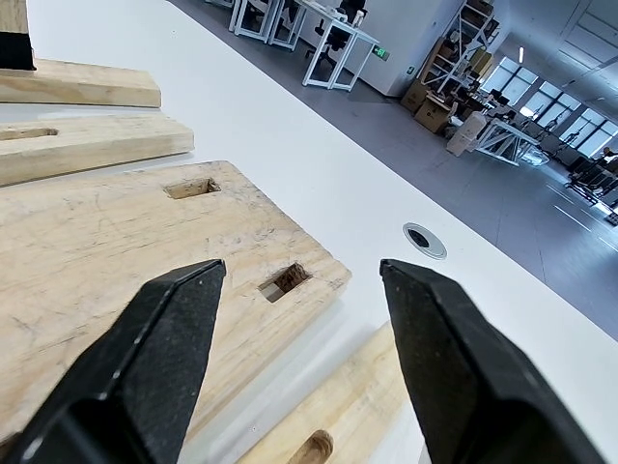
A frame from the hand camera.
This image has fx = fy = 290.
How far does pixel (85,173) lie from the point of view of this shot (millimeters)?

Approximately 201 millimeters

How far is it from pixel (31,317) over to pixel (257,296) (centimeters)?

Approximately 9.1 centimeters

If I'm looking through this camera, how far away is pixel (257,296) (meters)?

Approximately 0.157 meters

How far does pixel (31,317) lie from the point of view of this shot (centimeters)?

Approximately 11.0 centimeters

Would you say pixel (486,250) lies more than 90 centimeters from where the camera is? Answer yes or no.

No

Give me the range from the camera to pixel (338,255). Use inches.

Approximately 10.1 inches

